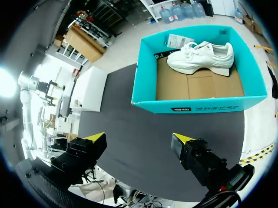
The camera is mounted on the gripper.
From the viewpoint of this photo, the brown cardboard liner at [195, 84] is 30 cm away.
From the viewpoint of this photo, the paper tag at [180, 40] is 29 cm away.
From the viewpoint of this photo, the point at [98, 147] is 9 cm away.
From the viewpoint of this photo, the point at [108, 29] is 256 cm away.
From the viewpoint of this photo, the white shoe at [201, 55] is 22 cm away.
